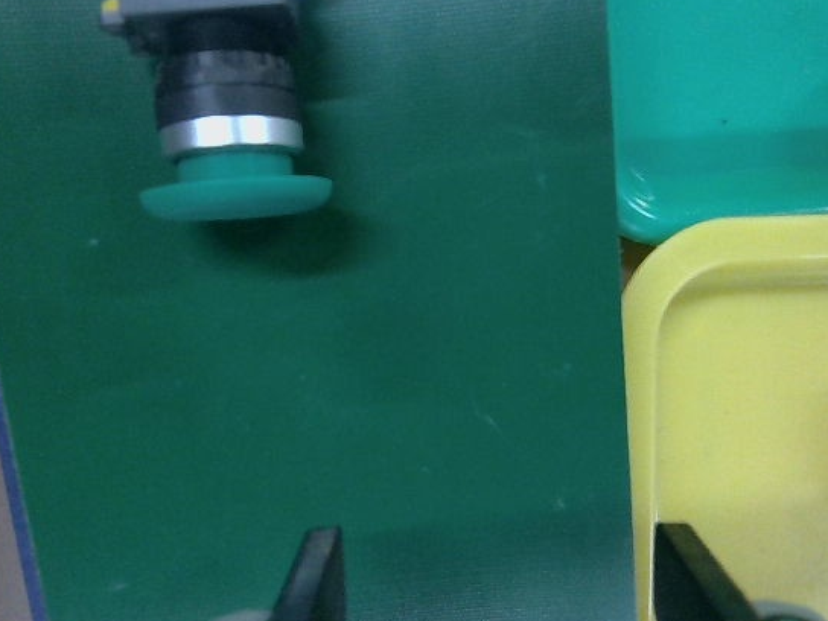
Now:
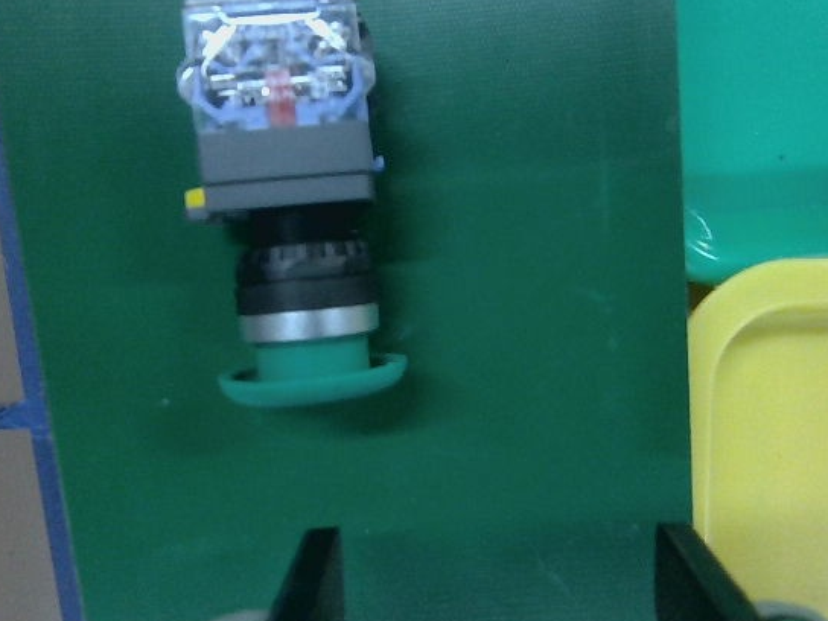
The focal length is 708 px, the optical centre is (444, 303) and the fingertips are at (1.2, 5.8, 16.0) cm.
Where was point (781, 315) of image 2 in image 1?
[723, 274]
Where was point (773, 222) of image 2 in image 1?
[715, 184]
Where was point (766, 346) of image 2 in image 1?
[708, 306]
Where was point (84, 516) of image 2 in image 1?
[33, 471]
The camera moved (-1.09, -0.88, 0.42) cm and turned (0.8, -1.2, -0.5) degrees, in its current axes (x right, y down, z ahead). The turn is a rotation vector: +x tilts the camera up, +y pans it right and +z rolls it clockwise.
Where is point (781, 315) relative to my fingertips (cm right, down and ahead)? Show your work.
Same point in image 1: (723, 274)
Lens distortion: small
Corrected for the turn = (723, 274) rotated by (-0.8, 1.2, 0.5) degrees = (740, 286)
Disparity in x = 740 - 781 = -41 px
Pixels from centre = 740 - 444 = 296 px
Depth = (focal length * move right - pixels from centre * move ahead) / disparity = (708 * (-1.09) - 296 * 0.42) / (-41) = (-771.72 - 124.32) / (-41) = -896.04 / (-41) = 21.9 cm
Right of the camera = (x - centre x) * depth / focal length = (781 - 444) * 21.9 / 708 = 10.4 cm
Down from the camera = (y - centre y) * depth / focal length = (315 - 303) * 21.9 / 708 = 0.4 cm
Offset = (right, down, depth) - fingertips = (10.4, 0.4, 21.9) - (1.2, 5.8, 16.0) = (9.2, -5.4, 5.9) cm
Between the fingers? no
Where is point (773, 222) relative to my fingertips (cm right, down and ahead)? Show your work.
Same point in image 1: (715, 184)
Lens distortion: small
Corrected for the turn = (715, 184) rotated by (-0.8, 1.2, 0.5) degrees = (733, 196)
Disparity in x = 733 - 773 = -40 px
Pixels from centre = 733 - 444 = 289 px
Depth = (focal length * move right - pixels from centre * move ahead) / disparity = (708 * (-1.09) - 289 * 0.42) / (-40) = (-771.72 - 121.38) / (-40) = -893.1 / (-40) = 22.3 cm
Right of the camera = (x - centre x) * depth / focal length = (773 - 444) * 22.3 / 708 = 10.4 cm
Down from the camera = (y - centre y) * depth / focal length = (222 - 303) * 22.3 / 708 = -2.6 cm
Offset = (right, down, depth) - fingertips = (10.4, -2.6, 22.3) - (1.2, 5.8, 16.0) = (9.2, -8.4, 6.3) cm
Between the fingers? no
